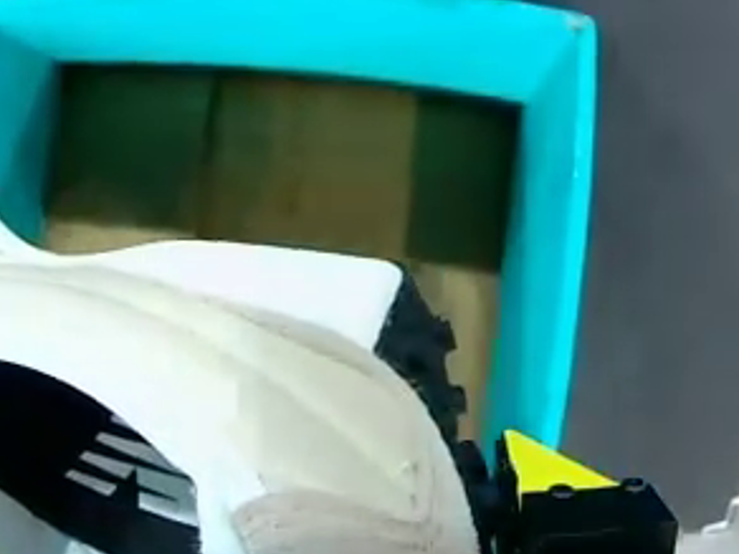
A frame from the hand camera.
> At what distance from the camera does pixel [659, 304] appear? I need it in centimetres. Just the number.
35.4
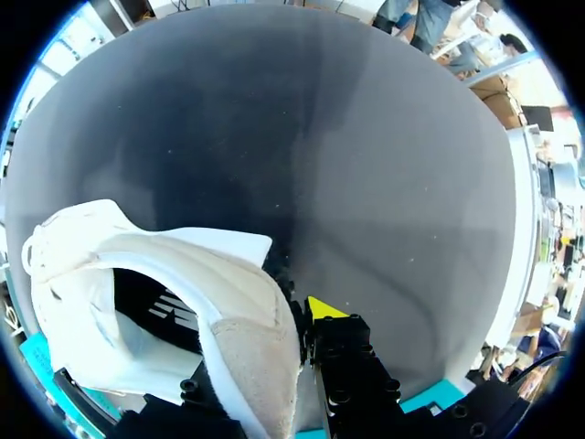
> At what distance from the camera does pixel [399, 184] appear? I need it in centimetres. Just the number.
16.4
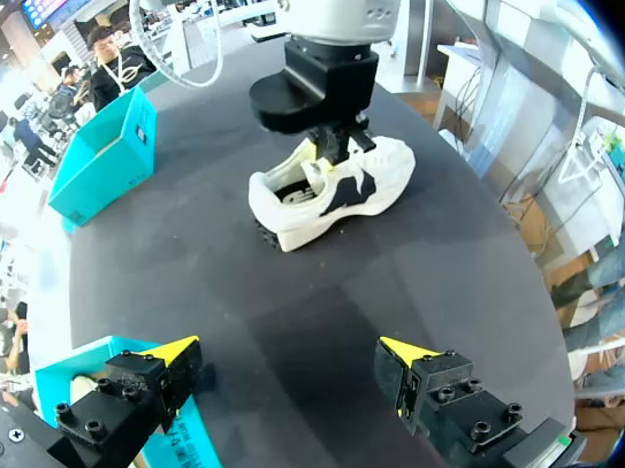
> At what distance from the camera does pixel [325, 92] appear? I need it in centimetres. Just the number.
17.8
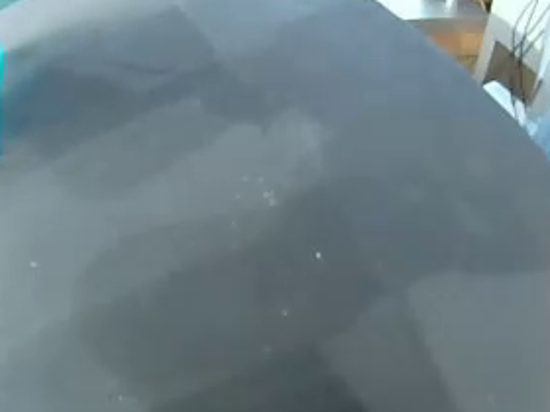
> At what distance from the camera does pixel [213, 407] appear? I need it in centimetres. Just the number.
30.6
